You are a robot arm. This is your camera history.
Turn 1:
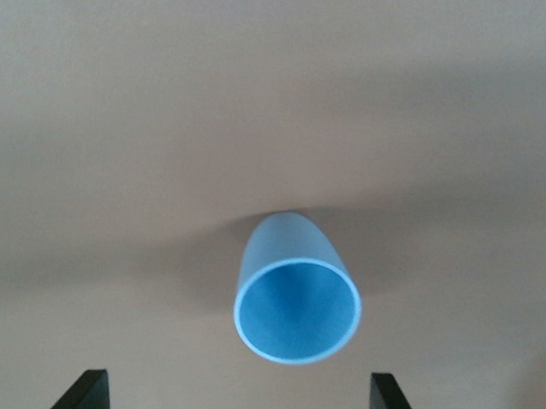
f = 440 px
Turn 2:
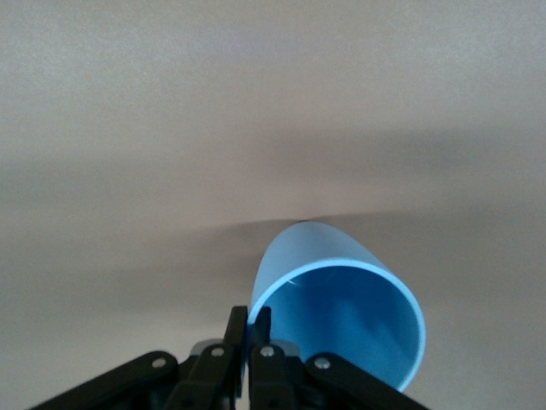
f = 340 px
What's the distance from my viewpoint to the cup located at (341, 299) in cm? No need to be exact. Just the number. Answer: 22
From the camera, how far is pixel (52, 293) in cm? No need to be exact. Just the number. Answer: 25
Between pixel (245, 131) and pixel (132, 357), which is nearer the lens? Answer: pixel (245, 131)
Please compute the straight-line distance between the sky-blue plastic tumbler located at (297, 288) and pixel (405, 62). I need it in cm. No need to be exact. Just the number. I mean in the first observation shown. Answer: 19
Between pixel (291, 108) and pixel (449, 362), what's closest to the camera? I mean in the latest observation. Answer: pixel (291, 108)
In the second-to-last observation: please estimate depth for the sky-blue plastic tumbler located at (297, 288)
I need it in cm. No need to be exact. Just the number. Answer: 36
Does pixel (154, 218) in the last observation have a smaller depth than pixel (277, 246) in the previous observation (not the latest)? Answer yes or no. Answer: Yes.
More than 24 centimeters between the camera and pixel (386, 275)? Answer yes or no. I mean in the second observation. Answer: No.
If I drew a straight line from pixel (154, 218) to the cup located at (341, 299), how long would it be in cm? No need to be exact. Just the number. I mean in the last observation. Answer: 14
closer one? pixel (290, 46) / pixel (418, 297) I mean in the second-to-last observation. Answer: pixel (290, 46)
